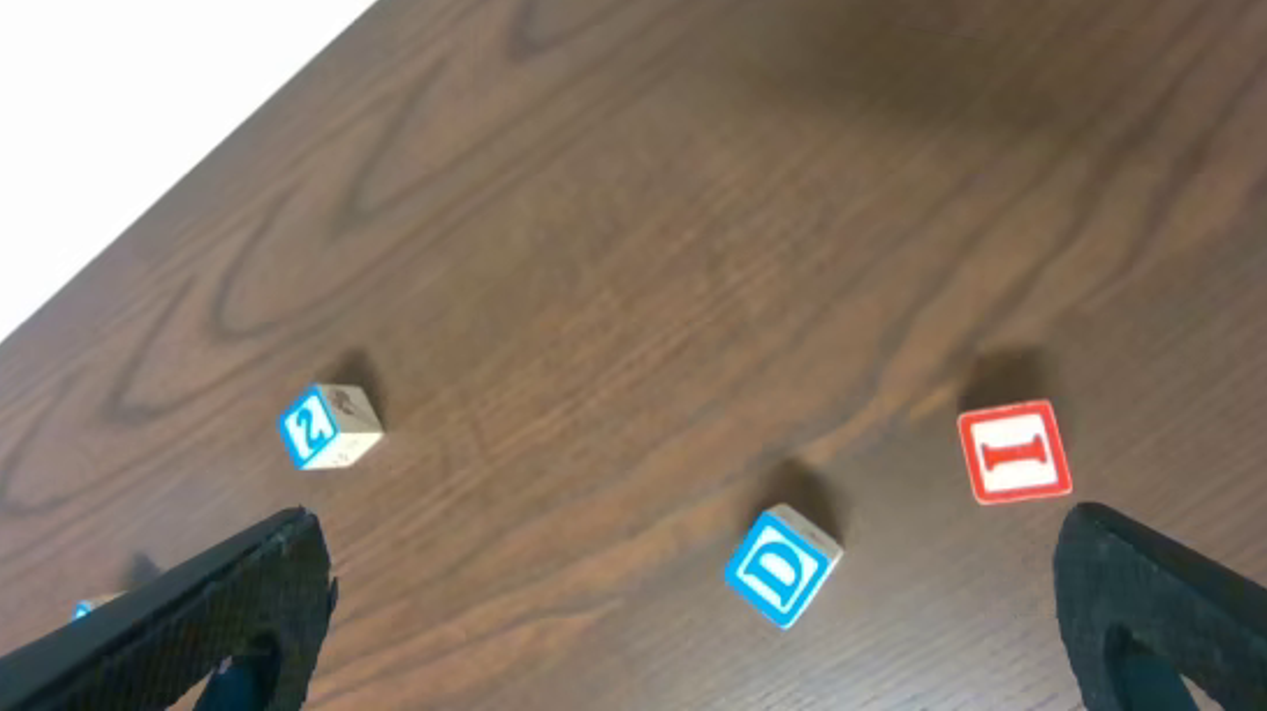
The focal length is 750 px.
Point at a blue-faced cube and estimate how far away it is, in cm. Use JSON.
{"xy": [788, 556], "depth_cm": 26.6}
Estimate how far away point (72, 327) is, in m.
0.472
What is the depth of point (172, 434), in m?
0.425
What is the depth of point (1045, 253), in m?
0.279
